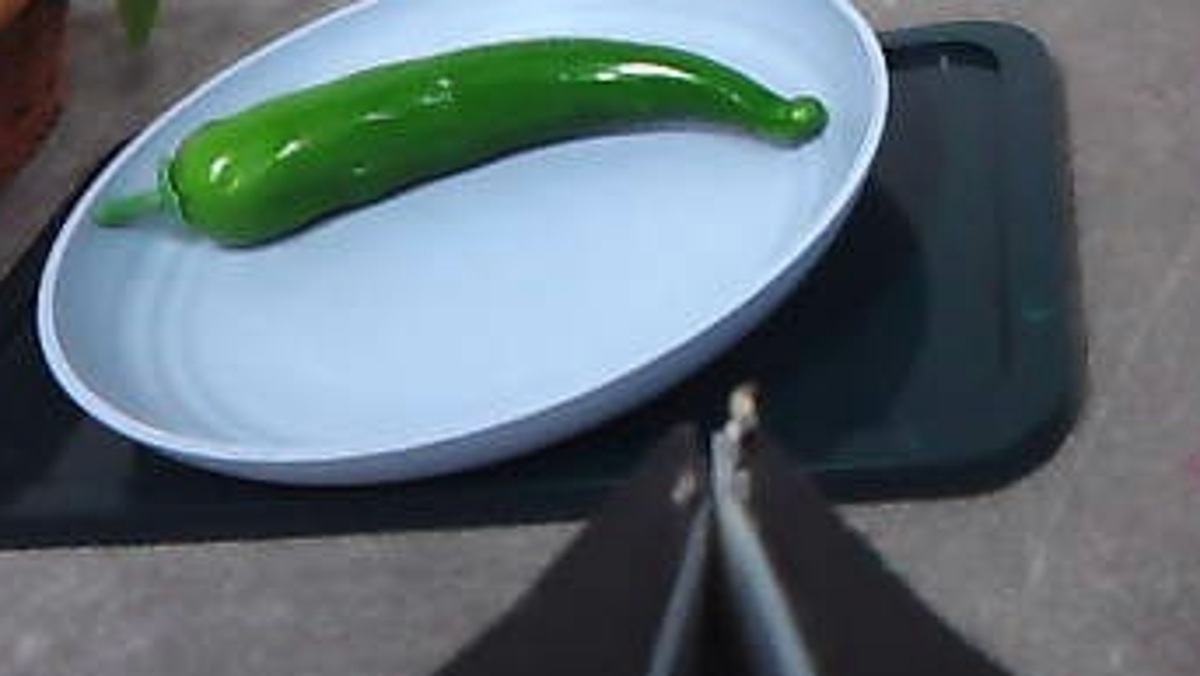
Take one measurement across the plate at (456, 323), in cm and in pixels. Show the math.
Real span ≈ 19.2 cm
Opposite edges: (49, 370), (884, 66)
Span in the image = √((884 - 49)² + (370 - 66)²) = 889 px
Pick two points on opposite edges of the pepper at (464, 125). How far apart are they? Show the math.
Real span ≈ 14.5 cm
Opposite edges: (160, 183), (741, 74)
Span in the image = √((741 - 160)² + (183 - 74)²) = 591 px
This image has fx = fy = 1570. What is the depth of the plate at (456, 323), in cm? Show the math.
Distance from the camera = focal length × real span / span in the image = 1570 × 19.2 / 889 = 33.9 cm
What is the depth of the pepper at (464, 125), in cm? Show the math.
Distance from the camera = focal length × real span / span in the image = 1570 × 14.5 / 591 = 38.5 cm
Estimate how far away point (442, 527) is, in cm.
31.0
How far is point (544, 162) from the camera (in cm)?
40.8
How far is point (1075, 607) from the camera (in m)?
0.262
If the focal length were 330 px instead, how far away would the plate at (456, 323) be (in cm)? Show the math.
Distance from the camera = focal length × real span / span in the image = 330 × 19.2 / 889 = 7.1 cm
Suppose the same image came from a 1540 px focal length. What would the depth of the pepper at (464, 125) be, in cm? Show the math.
Distance from the camera = focal length × real span / span in the image = 1540 × 14.5 / 591 = 37.8 cm
